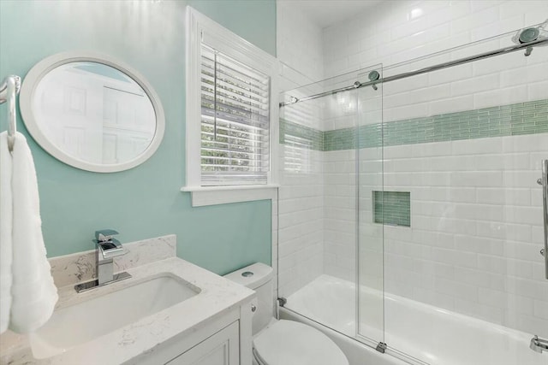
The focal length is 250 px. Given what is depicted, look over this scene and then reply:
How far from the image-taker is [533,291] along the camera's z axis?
1521 millimetres

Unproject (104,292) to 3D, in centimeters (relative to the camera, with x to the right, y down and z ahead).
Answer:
(-60, 39, 88)

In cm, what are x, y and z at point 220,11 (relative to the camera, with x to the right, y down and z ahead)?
(-31, -100, 145)

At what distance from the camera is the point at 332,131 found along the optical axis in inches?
87.7

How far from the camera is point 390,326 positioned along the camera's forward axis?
1.80 metres

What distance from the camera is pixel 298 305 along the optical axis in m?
1.92

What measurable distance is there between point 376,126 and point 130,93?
4.81 feet

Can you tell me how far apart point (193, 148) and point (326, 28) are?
1.93 metres

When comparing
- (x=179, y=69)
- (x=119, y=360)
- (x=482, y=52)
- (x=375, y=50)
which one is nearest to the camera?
(x=119, y=360)

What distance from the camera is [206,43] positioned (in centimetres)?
138

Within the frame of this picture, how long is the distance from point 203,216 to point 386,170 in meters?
1.50

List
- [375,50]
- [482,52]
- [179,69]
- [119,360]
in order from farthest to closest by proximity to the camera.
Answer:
[375,50] → [482,52] → [179,69] → [119,360]

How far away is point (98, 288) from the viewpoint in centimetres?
89

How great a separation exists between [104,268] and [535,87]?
2.45 m

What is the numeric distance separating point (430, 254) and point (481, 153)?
790 millimetres

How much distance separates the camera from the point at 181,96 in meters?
1.25

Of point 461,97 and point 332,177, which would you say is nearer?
point 461,97

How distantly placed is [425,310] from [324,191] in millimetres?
1182

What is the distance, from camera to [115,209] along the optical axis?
1.03 meters

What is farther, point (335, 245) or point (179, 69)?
point (335, 245)

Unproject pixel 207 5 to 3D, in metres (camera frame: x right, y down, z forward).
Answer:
(-0.37, -0.98, 1.38)

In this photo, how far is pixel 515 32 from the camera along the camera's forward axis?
4.68ft
